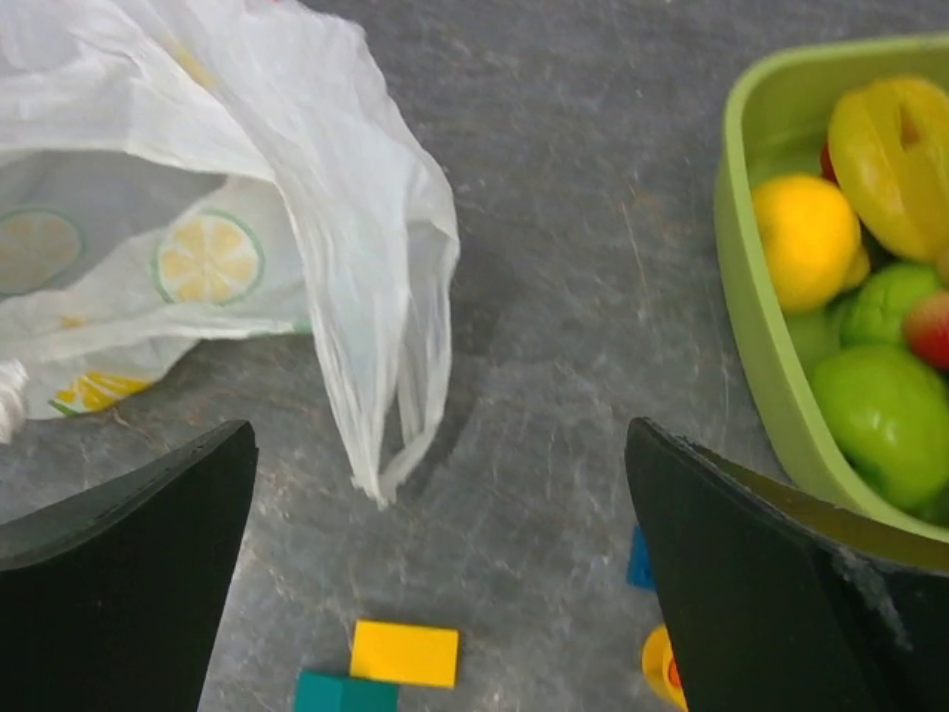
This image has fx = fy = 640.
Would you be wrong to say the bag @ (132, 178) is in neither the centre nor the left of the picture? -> yes
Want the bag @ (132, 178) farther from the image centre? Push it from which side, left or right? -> right
